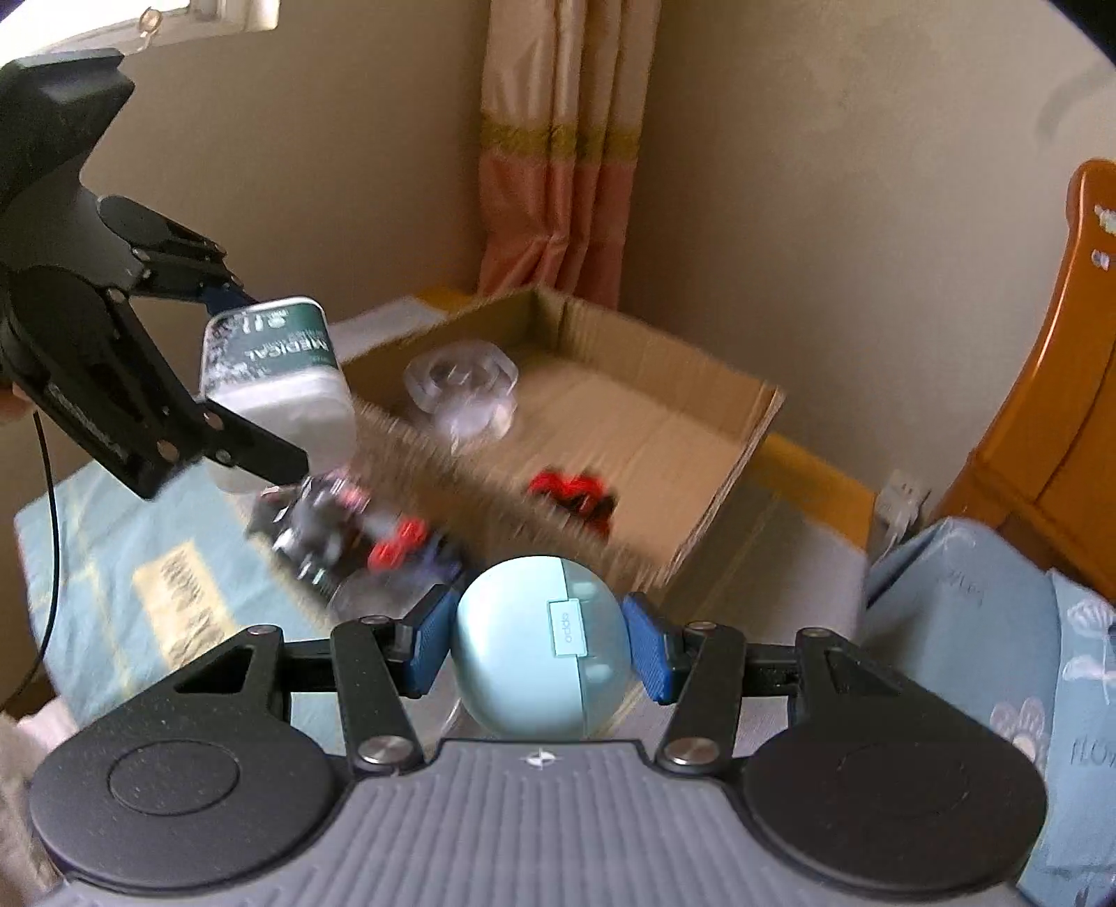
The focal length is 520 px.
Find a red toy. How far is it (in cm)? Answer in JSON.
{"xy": [572, 496], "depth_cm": 27.9}
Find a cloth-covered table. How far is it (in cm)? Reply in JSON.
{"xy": [104, 559], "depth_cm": 26.7}
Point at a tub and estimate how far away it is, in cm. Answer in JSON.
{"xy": [276, 377], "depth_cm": 17.8}
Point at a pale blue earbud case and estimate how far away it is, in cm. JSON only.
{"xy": [533, 652], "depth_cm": 12.0}
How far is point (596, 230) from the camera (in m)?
0.78
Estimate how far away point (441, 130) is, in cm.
66.0
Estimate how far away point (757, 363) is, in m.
0.93
